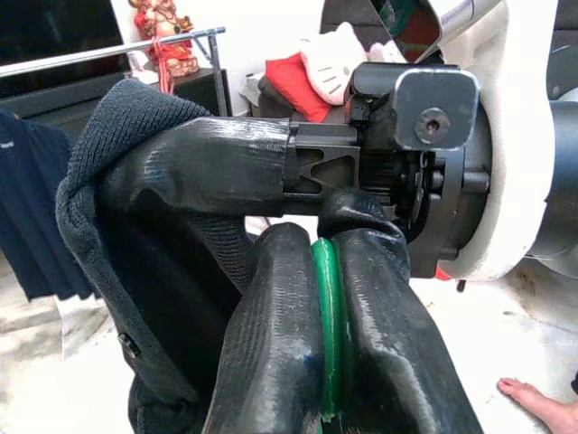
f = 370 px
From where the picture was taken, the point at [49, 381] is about 95 centimetres away.
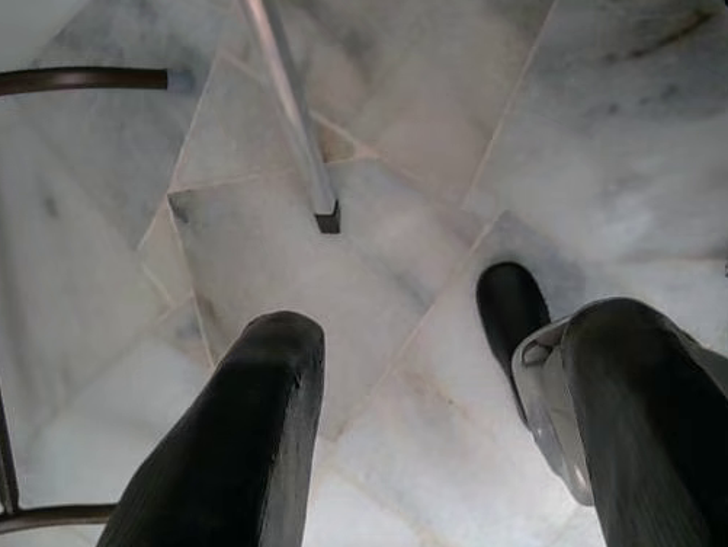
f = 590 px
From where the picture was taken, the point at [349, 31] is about 63 centimetres away.
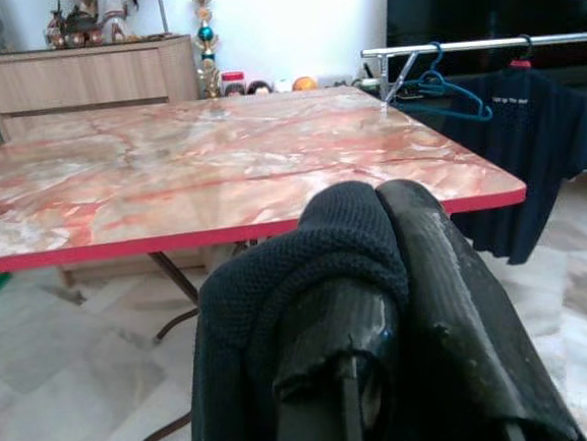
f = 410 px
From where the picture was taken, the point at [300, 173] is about 60 centimetres away.
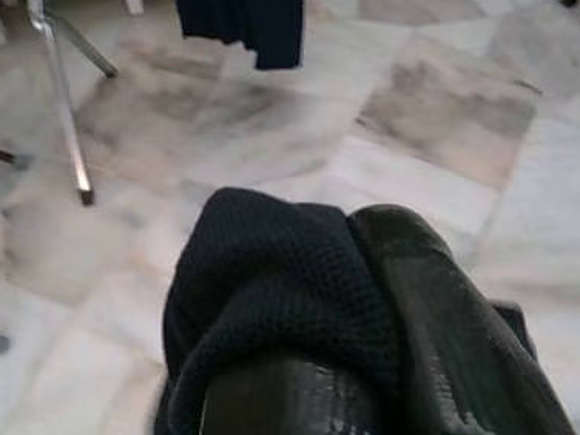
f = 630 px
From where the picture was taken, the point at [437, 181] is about 111 centimetres away.
